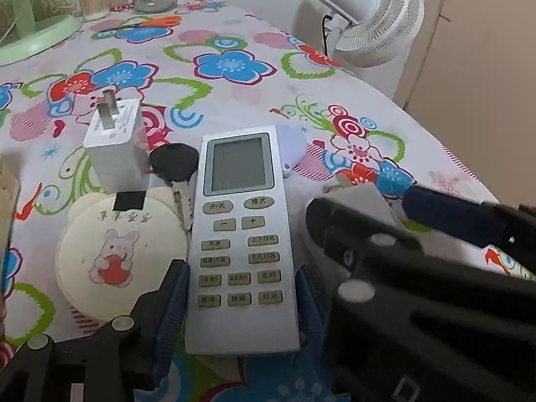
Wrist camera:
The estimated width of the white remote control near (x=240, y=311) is 3.9 centimetres.
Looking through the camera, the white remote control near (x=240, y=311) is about 10.1 centimetres away.
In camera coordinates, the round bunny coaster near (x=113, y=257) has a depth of 13.3 centimetres.
